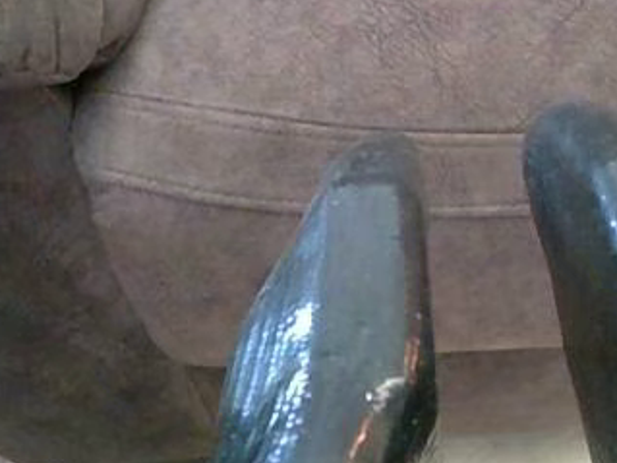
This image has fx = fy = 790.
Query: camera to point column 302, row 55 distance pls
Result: approx. 358 mm
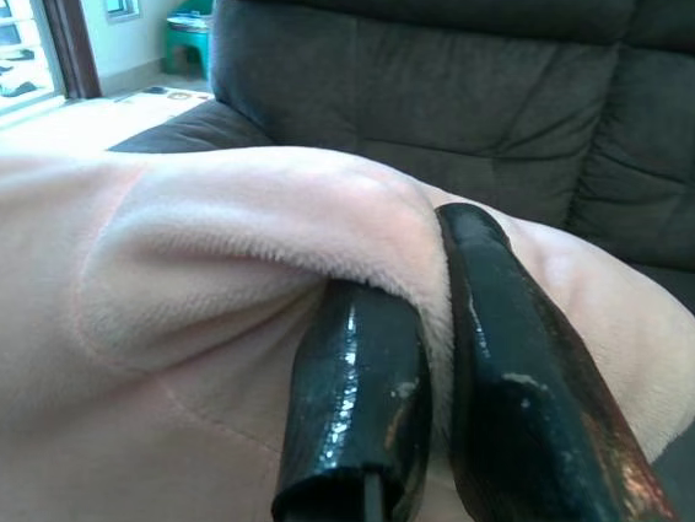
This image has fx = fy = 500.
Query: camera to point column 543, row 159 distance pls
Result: approx. 811 mm
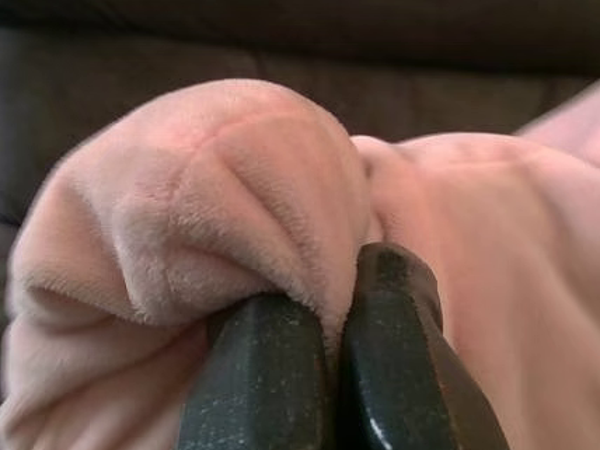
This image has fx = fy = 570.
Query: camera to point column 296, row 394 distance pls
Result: approx. 60 mm
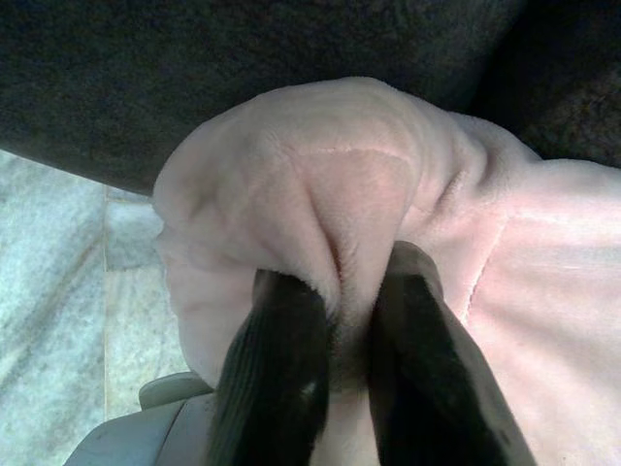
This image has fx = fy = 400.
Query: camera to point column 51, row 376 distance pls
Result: approx. 483 mm
